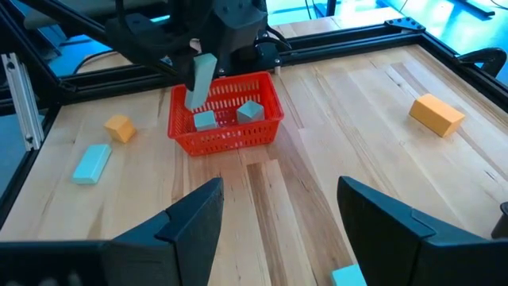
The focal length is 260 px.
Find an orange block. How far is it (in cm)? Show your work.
Pixel: (432, 112)
Opposite edges: (428, 127), (443, 102)
Apparent size = √((443 - 428)² + (127 - 102)²) = 29 px
True size ≈ 4.2 cm
Distance = focal length × true size / apparent size = 260 × 4.2 / 29 = 37.7 cm
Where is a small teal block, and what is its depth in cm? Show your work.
Pixel: (87, 173)
Opposite edges: (82, 184), (100, 145)
Apparent size = √((100 - 82)² + (184 - 145)²) = 43 px
True size ≈ 6.2 cm
Distance = focal length × true size / apparent size = 260 × 6.2 / 43 = 37.5 cm
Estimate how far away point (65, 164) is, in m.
0.383
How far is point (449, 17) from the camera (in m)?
2.475
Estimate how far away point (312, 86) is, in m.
0.470
